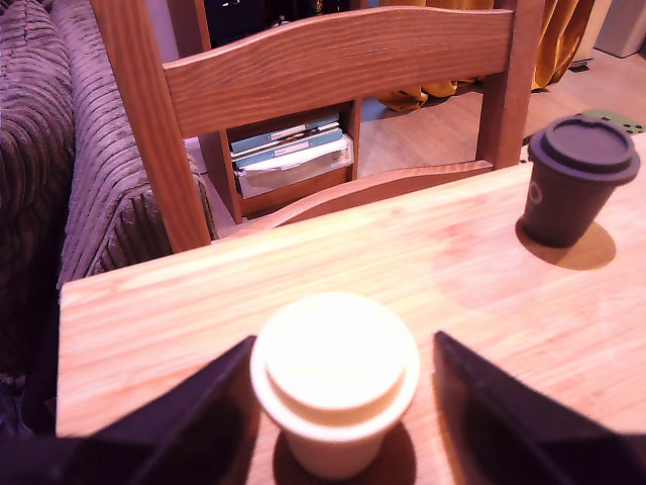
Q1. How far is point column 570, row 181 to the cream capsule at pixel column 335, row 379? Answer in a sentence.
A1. The 3D distance between point column 570, row 181 and the cream capsule at pixel column 335, row 379 comes to 4.5 inches.

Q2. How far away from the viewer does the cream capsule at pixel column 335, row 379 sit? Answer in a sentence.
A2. The estimated depth of the cream capsule at pixel column 335, row 379 from the camera is 3.6 inches.

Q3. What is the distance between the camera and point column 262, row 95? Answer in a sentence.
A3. Along the camera's viewing axis, point column 262, row 95 is 12.6 inches out.

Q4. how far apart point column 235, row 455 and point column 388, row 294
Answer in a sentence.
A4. In the real scene, point column 235, row 455 and point column 388, row 294 are separated by 3.1 inches, point to point.

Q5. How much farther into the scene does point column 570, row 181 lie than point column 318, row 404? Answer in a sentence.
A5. In this image, point column 570, row 181 is behind point column 318, row 404 by roughly 2.7 inches.

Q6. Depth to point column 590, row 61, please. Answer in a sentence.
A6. From the lens, point column 590, row 61 is about 79.6 inches away.

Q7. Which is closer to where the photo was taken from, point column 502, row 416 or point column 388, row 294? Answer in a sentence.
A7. When point column 502, row 416 and point column 388, row 294 are compared by distance to the camera, the closer is point column 502, row 416.

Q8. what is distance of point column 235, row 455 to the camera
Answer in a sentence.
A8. The distance from the camera to point column 235, row 455 is 4.2 inches.

